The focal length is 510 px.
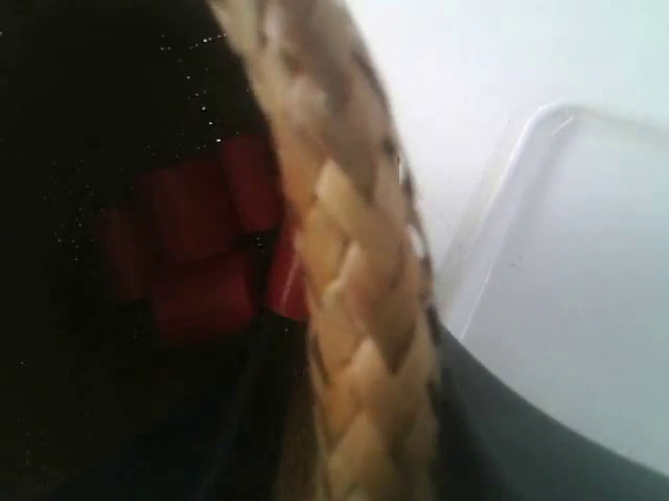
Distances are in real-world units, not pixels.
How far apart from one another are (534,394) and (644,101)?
196 mm

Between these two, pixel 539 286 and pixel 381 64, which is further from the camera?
pixel 381 64

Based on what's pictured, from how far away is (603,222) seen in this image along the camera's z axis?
31.6 cm

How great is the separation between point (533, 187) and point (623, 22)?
0.130 m

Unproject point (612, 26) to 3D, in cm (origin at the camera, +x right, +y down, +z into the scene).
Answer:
(18.6, -13.5, 34.7)

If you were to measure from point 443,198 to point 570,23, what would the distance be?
15.0 cm

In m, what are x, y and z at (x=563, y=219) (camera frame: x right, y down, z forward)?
(0.143, -0.005, 0.321)

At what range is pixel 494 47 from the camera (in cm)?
36.1

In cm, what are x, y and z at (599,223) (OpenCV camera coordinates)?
(16.2, -0.3, 31.6)

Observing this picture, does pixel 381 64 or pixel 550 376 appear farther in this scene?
pixel 381 64

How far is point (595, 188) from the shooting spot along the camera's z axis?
1.057 ft

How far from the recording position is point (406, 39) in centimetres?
37.8

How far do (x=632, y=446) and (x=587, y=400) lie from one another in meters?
0.031

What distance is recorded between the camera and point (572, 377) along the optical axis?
0.297 metres

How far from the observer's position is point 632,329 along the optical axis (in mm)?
297

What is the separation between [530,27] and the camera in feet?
1.179

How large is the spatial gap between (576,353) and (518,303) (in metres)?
0.041

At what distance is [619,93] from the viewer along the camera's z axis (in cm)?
33.4

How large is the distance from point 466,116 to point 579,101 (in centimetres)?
7.1

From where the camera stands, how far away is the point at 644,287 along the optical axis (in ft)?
0.989
